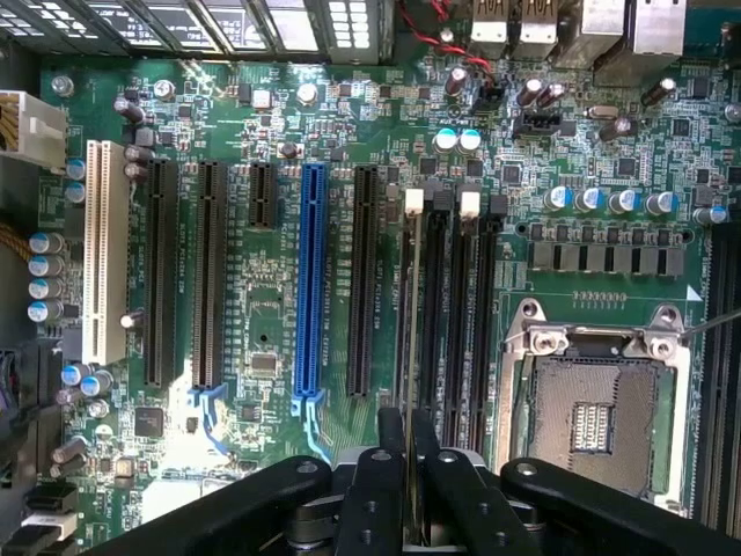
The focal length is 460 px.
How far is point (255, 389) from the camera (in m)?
0.19
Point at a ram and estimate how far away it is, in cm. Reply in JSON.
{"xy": [411, 323], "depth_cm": 16.8}
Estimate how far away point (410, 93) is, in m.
0.18
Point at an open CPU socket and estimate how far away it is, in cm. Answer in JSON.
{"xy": [596, 404], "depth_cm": 18.3}
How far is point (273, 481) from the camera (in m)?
0.09
